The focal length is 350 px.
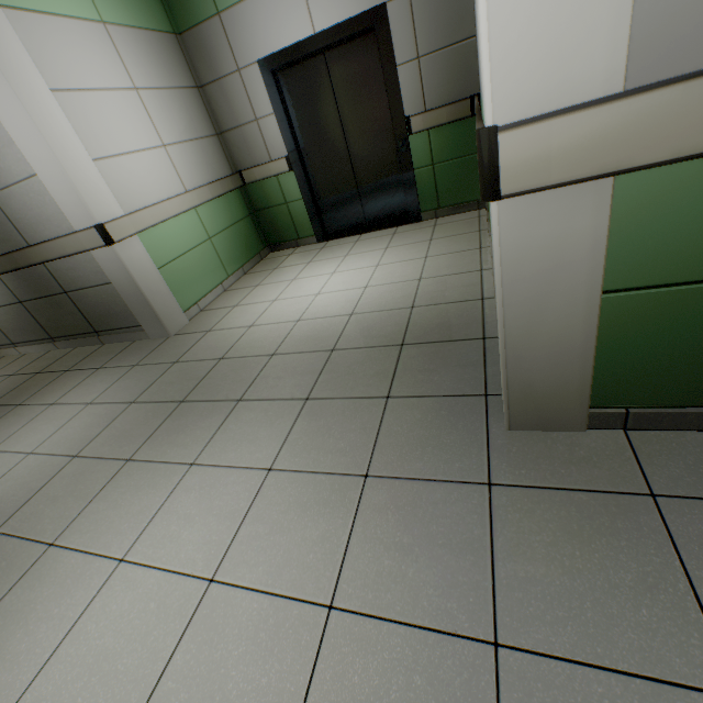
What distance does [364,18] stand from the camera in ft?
11.5

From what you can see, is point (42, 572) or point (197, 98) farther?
point (197, 98)

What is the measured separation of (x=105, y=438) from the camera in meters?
2.35

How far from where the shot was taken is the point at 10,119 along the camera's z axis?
8.59ft

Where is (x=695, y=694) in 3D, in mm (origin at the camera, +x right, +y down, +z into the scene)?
(781, 778, 797)

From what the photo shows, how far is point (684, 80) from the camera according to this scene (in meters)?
0.76

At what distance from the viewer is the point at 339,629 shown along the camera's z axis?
109cm

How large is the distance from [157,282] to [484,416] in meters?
3.29

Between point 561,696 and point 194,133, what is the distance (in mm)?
5248

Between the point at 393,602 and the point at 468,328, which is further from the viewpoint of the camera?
the point at 468,328

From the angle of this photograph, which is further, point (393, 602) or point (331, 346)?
point (331, 346)

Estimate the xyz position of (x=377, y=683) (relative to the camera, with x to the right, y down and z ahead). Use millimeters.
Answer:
(71, 909, 962)

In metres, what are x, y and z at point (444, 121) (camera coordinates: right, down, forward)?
(1.00, -2.48, 3.79)

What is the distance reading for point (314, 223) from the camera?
4879 millimetres

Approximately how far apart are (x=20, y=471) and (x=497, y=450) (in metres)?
2.93

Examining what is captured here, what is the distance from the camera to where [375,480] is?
150 cm

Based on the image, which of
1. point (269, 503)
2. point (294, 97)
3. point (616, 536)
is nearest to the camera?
point (616, 536)

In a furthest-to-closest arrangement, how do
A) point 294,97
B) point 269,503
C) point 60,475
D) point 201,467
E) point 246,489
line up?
point 294,97 → point 60,475 → point 201,467 → point 246,489 → point 269,503

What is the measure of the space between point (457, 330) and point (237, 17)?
4.23m

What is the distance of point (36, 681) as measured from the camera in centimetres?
121

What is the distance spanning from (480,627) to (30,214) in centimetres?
439

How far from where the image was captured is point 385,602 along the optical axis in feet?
3.66

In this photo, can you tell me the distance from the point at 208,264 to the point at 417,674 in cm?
418
